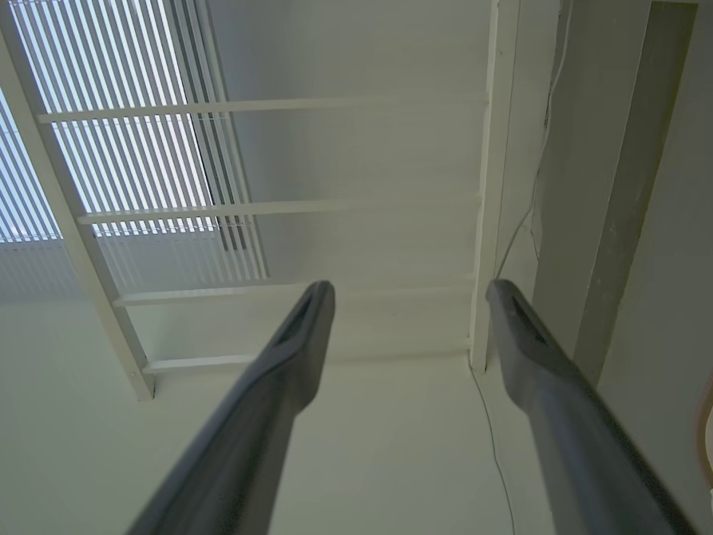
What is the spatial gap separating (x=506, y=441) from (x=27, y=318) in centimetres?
131.6

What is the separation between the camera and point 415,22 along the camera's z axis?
0.818m

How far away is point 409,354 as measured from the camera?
38.20 inches

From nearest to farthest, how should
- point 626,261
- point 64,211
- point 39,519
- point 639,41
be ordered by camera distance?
point 639,41 < point 626,261 < point 64,211 < point 39,519

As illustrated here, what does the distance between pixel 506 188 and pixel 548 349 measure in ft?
3.131

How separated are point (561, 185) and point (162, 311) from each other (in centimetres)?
104.9

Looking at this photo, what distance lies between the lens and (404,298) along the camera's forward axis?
1.029 meters

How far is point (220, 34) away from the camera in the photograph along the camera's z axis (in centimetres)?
84.1

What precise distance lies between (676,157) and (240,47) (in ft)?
2.809

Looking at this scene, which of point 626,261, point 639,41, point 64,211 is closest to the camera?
point 639,41

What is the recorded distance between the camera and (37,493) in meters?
0.975

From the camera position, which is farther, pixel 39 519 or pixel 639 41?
pixel 39 519

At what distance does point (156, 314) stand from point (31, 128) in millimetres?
539

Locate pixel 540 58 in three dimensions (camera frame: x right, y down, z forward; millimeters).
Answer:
(401, -455, 800)

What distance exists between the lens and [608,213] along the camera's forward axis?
619mm

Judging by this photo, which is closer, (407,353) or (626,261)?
(626,261)

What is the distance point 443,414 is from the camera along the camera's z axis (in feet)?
3.108

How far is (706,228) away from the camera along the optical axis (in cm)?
49.2

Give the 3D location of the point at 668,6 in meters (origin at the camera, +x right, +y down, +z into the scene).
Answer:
(0.421, -0.355, 0.467)

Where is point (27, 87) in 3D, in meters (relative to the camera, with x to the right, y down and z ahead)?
(-0.559, -0.307, 0.695)

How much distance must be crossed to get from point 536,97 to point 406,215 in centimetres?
41.1

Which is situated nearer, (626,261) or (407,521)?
(626,261)

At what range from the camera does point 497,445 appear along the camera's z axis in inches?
36.10
